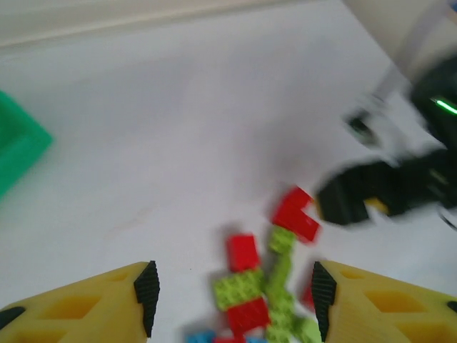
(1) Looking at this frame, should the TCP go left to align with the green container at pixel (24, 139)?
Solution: Yes
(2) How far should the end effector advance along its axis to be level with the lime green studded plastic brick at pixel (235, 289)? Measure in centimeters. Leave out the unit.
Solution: 16.9
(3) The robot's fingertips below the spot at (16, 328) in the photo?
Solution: No
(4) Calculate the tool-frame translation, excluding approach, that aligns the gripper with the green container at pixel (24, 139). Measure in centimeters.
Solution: 22.7 to the left and 2.9 down
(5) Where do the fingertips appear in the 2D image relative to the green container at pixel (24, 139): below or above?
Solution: Below
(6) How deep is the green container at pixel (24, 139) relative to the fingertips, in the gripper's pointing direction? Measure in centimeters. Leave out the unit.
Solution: 21.8
